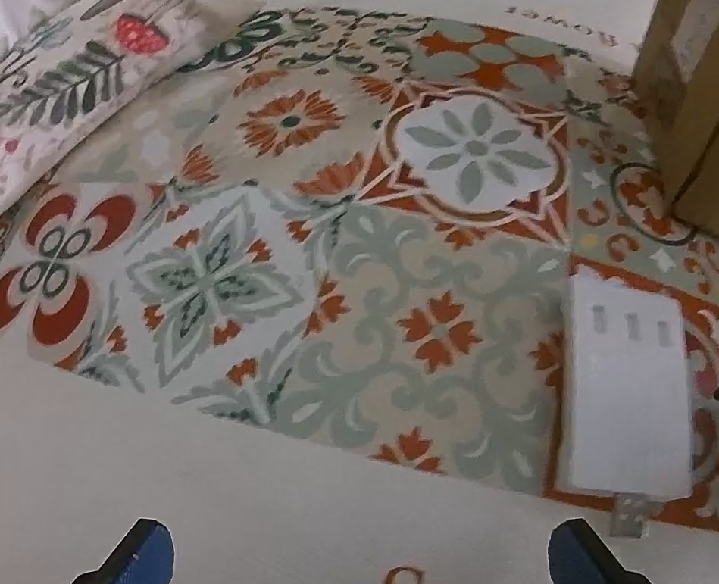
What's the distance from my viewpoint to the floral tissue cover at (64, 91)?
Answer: approximately 20.9 cm
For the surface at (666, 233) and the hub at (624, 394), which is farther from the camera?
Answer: the surface at (666, 233)
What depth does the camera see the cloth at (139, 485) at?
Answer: approximately 14.3 cm
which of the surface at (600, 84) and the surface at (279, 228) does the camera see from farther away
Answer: the surface at (600, 84)
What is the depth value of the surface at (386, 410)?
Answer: approximately 15.2 cm
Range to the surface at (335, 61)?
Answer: approximately 26.0 cm
